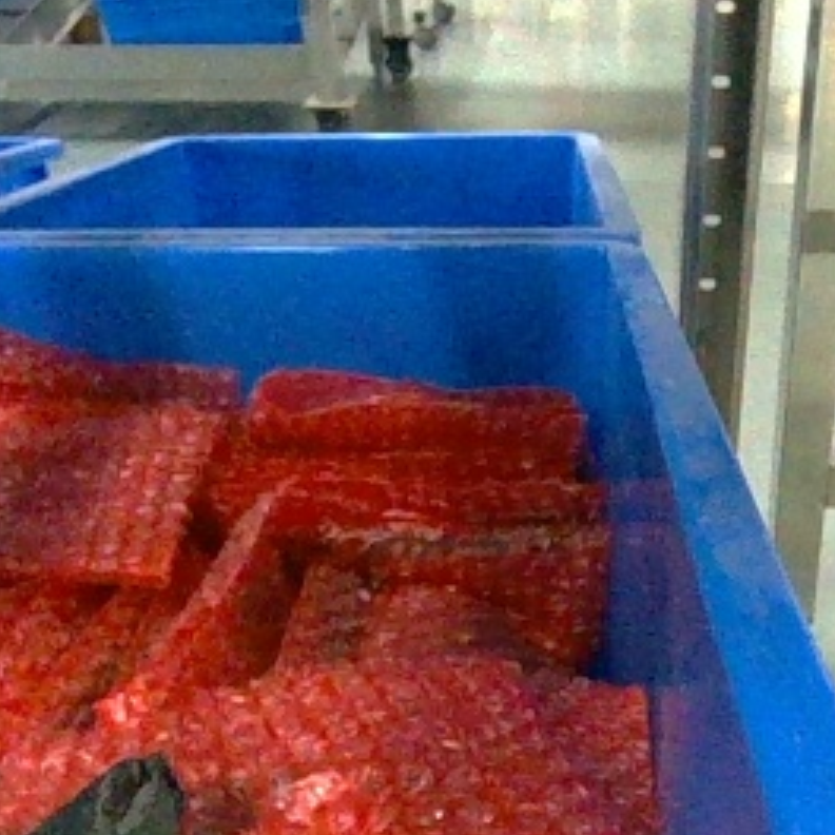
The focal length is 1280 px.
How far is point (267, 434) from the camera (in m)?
0.496
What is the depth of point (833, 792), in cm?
18.1
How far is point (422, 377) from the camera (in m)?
0.596
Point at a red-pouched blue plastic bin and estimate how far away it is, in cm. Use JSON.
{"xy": [403, 188], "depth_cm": 102.1}
